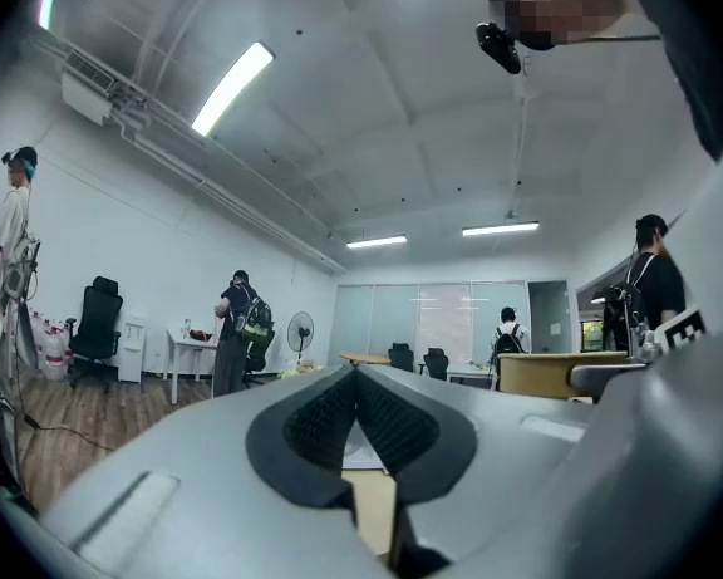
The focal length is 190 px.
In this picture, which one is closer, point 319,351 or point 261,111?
point 261,111

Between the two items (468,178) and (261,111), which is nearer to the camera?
(261,111)

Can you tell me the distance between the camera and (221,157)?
2.12m

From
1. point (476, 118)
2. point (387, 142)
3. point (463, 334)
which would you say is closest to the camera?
point (476, 118)

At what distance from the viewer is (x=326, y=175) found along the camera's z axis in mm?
3125

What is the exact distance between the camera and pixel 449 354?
357.8cm

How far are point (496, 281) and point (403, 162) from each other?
298.9 cm

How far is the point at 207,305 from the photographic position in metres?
2.48

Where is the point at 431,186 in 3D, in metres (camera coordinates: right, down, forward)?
(1.290, -1.886, 3.081)

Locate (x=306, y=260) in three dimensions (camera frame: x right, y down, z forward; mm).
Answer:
(-1333, -699, 4474)

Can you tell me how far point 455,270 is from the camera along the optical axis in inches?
156.27

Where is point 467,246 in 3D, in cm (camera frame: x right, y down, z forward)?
(243.9, -95.9, 394.6)

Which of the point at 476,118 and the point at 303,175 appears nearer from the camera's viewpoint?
the point at 476,118

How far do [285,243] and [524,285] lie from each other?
5153mm

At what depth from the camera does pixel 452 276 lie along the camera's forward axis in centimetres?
396.1

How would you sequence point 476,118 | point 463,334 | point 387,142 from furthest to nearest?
point 463,334
point 387,142
point 476,118

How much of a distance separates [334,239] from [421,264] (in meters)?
2.35

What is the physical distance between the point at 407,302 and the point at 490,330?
6.150 feet

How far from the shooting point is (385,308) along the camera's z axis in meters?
4.52

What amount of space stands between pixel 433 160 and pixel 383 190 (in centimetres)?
112.3

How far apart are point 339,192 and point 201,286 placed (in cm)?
304.4

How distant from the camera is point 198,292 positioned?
235.6 cm

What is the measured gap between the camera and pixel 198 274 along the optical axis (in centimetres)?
236.2
